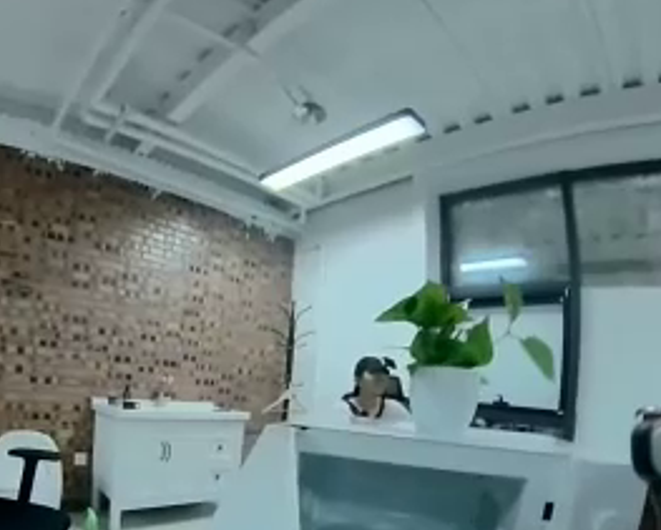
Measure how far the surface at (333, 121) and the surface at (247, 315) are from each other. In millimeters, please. roughly 1705 mm
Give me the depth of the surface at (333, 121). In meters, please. Close to 2.94 m.
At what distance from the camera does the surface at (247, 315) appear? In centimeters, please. Depth: 332 cm.
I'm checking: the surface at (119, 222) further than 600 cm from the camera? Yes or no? no
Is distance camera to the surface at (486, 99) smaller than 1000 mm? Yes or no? no
